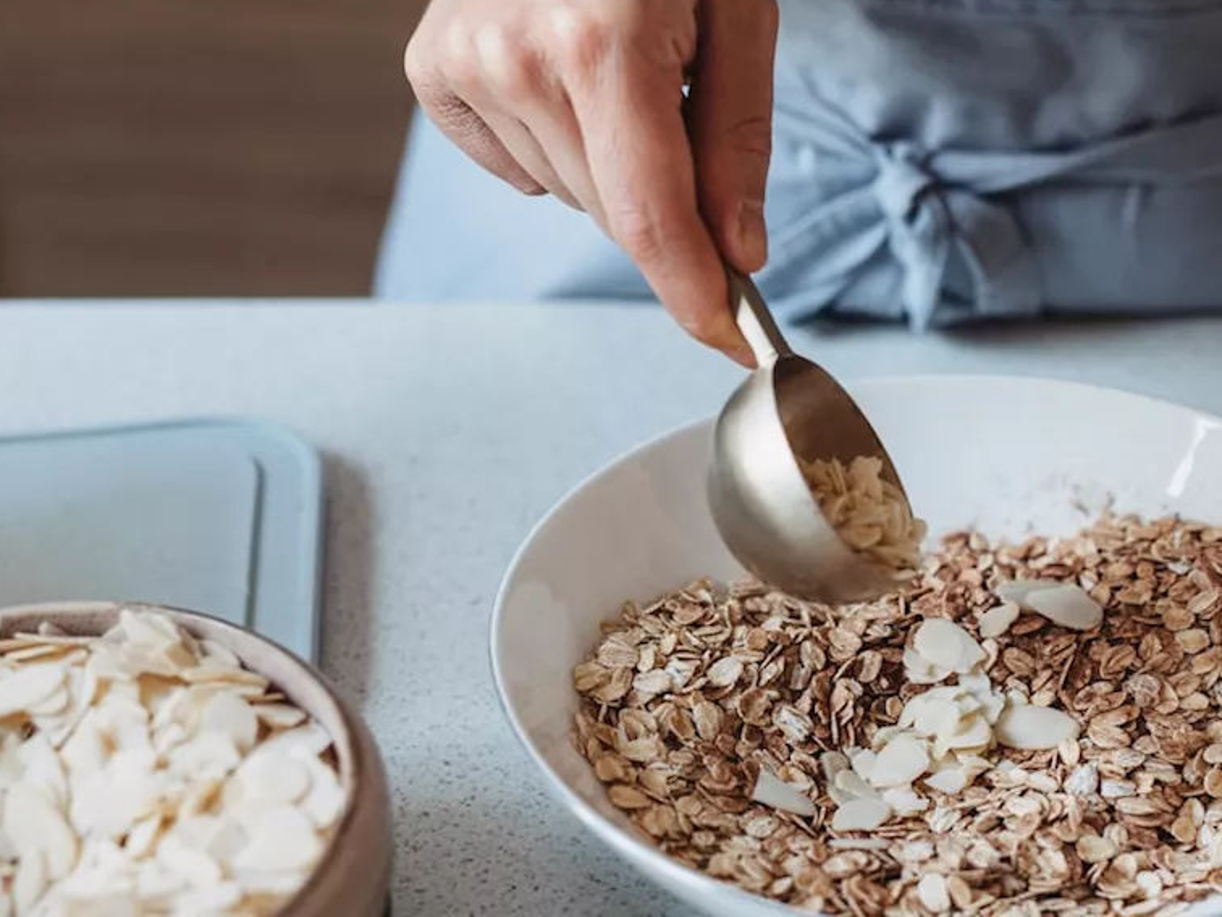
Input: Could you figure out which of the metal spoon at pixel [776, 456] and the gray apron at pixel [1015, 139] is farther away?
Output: The gray apron
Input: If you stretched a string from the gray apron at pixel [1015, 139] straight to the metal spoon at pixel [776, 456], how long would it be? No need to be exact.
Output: About 9 inches
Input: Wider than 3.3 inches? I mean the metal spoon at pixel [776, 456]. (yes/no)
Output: No
